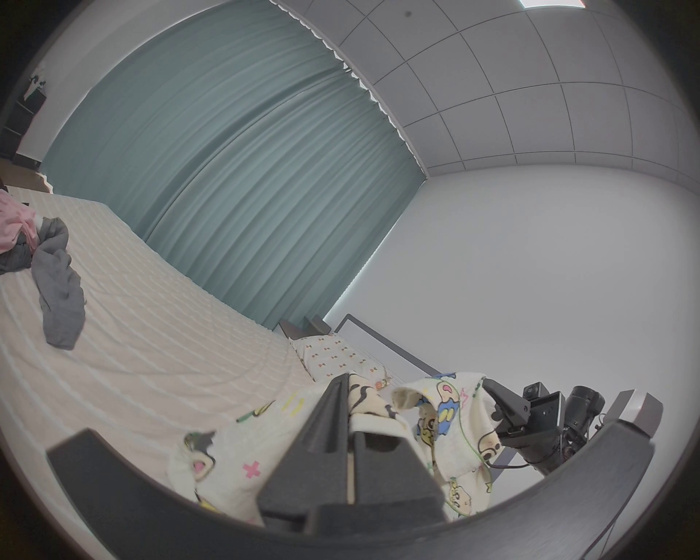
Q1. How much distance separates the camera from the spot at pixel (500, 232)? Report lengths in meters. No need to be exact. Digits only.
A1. 1.11

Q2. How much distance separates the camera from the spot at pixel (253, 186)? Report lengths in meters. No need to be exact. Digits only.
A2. 1.29

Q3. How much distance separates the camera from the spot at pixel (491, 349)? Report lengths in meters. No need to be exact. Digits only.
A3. 0.77

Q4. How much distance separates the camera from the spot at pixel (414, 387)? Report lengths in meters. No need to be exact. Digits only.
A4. 0.14

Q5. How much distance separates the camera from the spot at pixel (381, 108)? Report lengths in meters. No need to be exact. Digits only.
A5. 1.68

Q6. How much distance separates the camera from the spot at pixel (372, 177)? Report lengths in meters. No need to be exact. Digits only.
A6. 1.83

